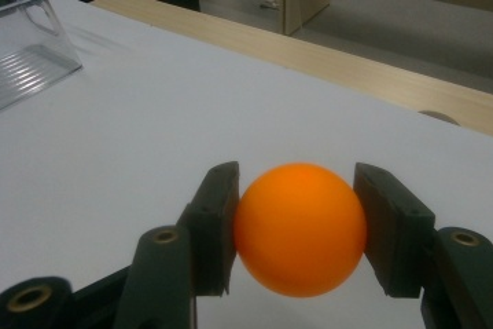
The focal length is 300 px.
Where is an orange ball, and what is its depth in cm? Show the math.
Pixel: (300, 219)
Edge pixels: (300, 164), (300, 296)
Apparent span = 296 - 164 = 132 px
Physical span ≈ 3.4 cm
Distance = focal length × physical span / apparent span = 300 × 3.4 / 132 = 7.7 cm
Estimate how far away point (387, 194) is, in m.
0.077
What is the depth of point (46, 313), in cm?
5.0
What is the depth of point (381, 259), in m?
0.077
